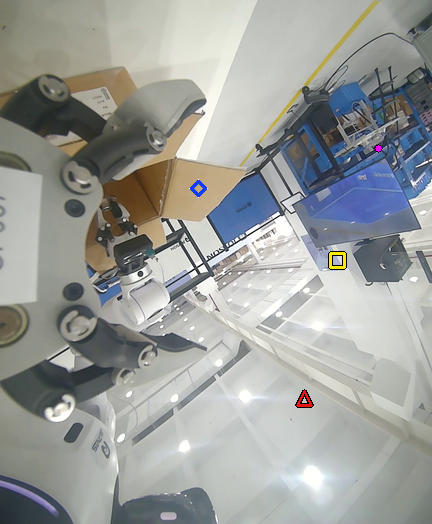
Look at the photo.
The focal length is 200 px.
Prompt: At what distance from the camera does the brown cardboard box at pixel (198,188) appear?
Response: 0.38m

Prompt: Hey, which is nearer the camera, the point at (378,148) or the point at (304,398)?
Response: The point at (378,148)

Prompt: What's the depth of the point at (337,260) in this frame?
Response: 3.15m

